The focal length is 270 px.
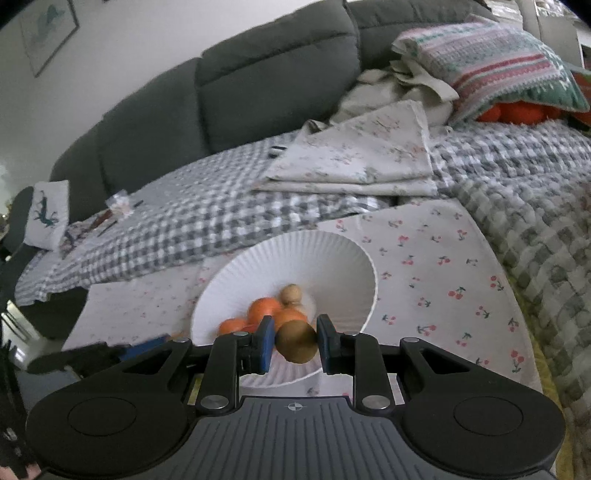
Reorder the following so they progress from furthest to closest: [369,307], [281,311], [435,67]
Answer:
[435,67] > [281,311] > [369,307]

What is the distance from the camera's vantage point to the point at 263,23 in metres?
0.815

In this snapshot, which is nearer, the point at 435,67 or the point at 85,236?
the point at 435,67

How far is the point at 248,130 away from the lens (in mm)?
835

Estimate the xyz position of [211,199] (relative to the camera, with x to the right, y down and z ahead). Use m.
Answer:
(-0.171, -0.112, 0.528)

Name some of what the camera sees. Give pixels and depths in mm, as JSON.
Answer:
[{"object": "brown kiwi-like fruit", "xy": [297, 339], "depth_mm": 127}]

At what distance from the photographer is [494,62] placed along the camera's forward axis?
31.7cm

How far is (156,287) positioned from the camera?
1.547ft

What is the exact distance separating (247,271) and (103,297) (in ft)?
1.385

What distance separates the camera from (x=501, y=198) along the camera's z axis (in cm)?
25.6

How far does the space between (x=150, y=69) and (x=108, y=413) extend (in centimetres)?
143.7

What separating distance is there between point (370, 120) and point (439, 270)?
35.2 cm

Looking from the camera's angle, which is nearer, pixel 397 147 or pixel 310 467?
pixel 310 467

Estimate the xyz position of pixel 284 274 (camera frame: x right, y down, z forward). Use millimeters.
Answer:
(-15, 25, 354)

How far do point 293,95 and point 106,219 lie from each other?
833 millimetres

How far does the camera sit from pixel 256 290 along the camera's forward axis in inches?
13.86

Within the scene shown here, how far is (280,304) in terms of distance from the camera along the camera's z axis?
30.5 cm

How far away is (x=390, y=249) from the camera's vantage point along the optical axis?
13.02 inches
